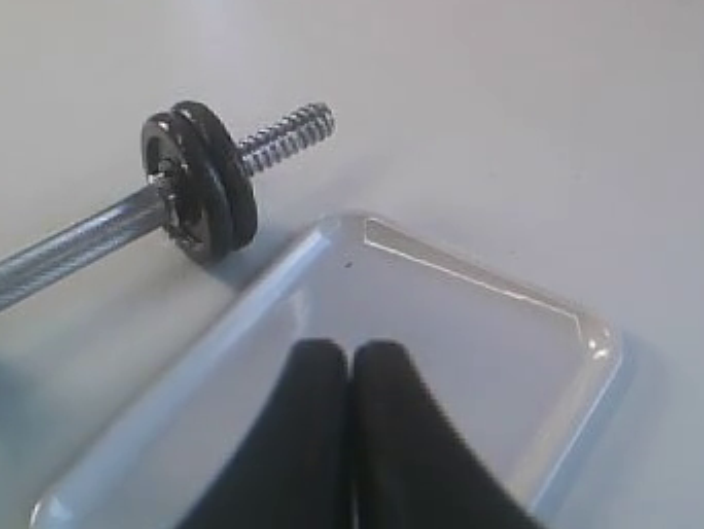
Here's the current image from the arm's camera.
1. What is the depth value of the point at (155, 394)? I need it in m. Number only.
0.530
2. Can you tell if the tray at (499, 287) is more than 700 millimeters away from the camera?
No
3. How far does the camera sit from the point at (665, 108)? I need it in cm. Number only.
66.0
